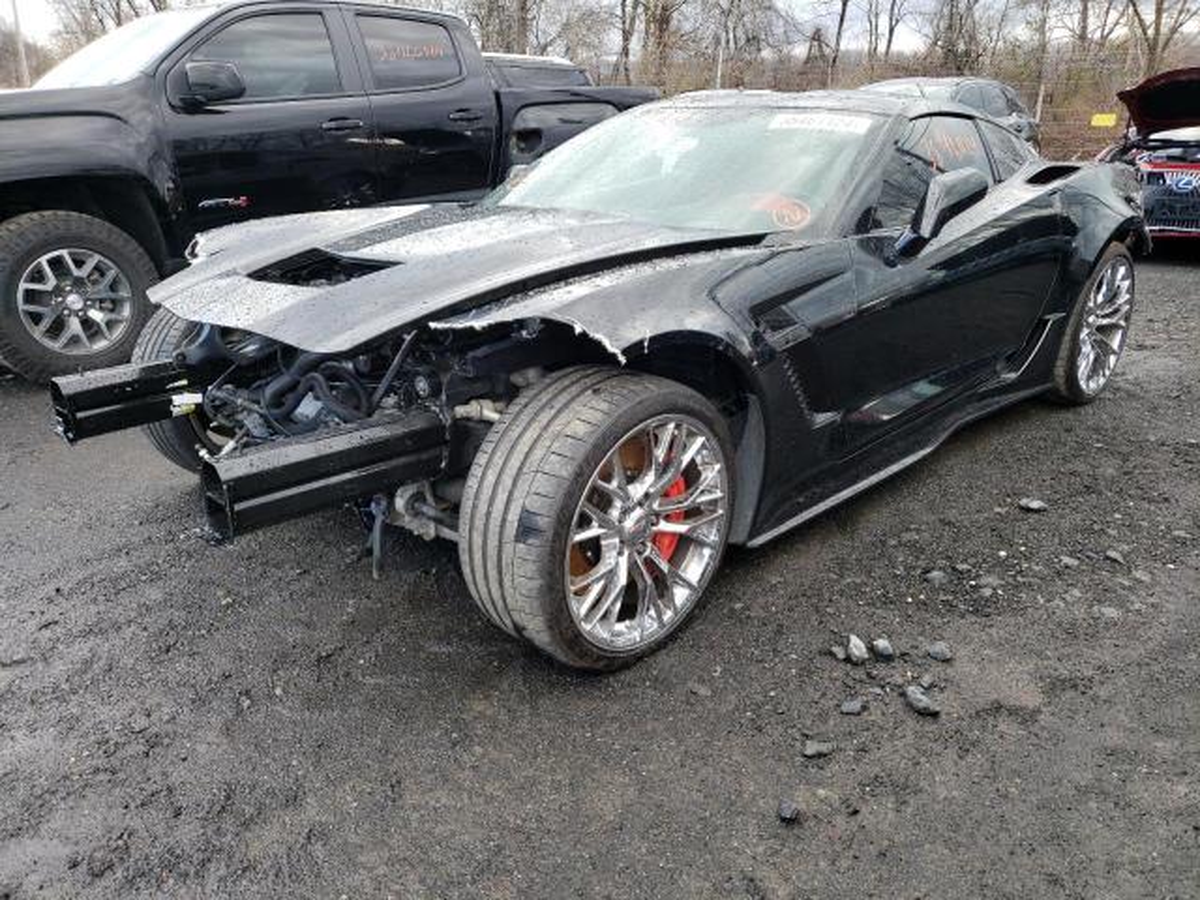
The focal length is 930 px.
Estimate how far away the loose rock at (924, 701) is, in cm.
233.2
